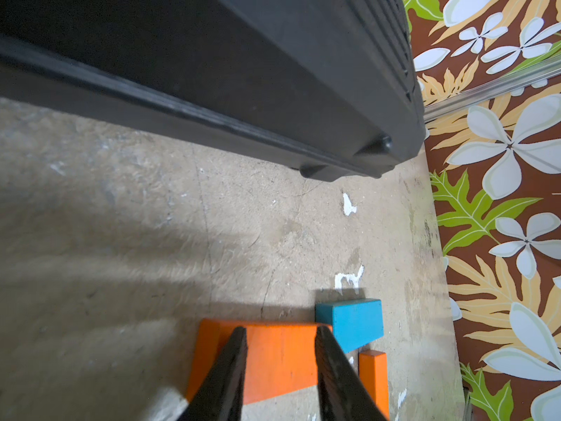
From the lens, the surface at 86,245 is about 7.9 cm away.
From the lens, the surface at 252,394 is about 10.2 cm away.
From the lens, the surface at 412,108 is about 13.6 cm away.
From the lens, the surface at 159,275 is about 9.5 cm away.
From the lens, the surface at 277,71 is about 6.3 cm away.
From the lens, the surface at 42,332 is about 6.9 cm away.
